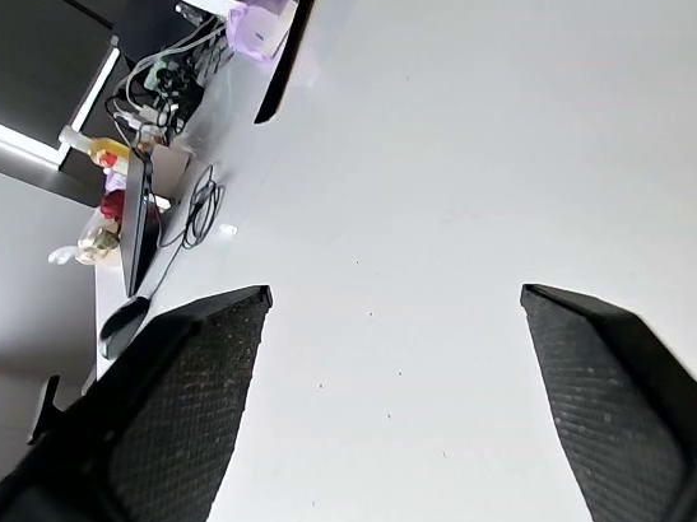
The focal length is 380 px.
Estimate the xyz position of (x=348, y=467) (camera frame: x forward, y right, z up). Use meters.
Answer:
(0.210, 0.000, -0.113)

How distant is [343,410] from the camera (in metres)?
0.23

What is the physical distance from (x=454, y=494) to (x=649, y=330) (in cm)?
13.2

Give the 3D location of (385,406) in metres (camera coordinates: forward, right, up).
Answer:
(0.208, 0.020, -0.080)

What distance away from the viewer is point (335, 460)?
0.722ft

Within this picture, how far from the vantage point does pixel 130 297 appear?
72.1 cm

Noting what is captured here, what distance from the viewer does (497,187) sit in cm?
20.7

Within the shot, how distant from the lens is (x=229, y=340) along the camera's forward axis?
0.08 meters

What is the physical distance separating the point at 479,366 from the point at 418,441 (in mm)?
48

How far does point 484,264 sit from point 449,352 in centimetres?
4.9

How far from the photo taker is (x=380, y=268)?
258 millimetres

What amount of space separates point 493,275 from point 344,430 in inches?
4.90

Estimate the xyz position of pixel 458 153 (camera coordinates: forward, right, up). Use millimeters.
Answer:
(244, 71, 69)

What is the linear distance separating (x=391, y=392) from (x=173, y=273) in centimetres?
53.5

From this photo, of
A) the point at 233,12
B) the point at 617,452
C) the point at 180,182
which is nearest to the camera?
the point at 617,452

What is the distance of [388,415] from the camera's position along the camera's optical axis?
0.670 ft

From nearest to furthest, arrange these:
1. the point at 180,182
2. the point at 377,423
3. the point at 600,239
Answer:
1. the point at 600,239
2. the point at 377,423
3. the point at 180,182

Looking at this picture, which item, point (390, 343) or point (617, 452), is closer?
point (617, 452)

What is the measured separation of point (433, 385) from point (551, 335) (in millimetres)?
119

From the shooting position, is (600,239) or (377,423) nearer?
(600,239)

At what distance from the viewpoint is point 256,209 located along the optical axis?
48.6 cm

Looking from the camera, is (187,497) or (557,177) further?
(557,177)

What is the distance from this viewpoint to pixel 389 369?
21.6 centimetres
